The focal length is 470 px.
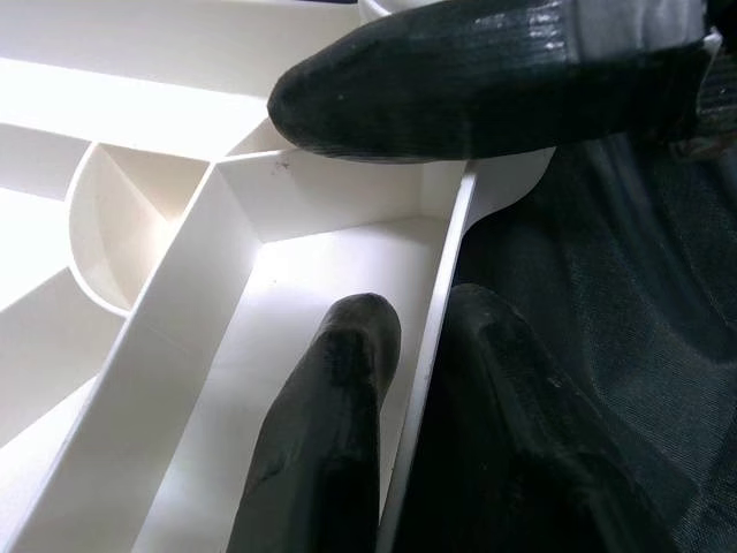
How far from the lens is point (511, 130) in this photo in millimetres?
82

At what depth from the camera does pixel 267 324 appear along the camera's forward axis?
15.1 cm

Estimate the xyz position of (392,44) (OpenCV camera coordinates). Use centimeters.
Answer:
(0.3, -4.0, 8.0)

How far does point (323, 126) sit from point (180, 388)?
0.272 feet

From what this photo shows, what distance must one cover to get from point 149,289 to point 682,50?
0.115 m

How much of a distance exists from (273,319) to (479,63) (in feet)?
0.342

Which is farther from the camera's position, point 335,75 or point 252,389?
point 252,389

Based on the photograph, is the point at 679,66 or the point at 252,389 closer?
the point at 679,66

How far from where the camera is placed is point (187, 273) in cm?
12.7

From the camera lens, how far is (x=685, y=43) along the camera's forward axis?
6.7cm

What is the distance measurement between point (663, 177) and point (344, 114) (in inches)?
4.35

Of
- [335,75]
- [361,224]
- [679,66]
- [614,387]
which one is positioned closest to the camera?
[679,66]

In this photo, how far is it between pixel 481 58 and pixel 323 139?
0.128 feet

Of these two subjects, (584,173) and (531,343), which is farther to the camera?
(584,173)

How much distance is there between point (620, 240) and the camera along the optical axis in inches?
5.40

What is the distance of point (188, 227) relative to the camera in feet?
0.411

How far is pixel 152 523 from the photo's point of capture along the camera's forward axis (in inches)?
4.72

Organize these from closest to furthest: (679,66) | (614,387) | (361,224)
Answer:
(679,66) → (614,387) → (361,224)

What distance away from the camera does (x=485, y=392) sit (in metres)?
0.066

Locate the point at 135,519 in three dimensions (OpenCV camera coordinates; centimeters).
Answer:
(-6.0, 6.2, 11.6)

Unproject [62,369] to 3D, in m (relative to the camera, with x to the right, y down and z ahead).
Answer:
(-0.094, 0.029, 0.139)

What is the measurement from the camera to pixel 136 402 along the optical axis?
111mm

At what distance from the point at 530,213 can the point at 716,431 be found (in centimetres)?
7.3
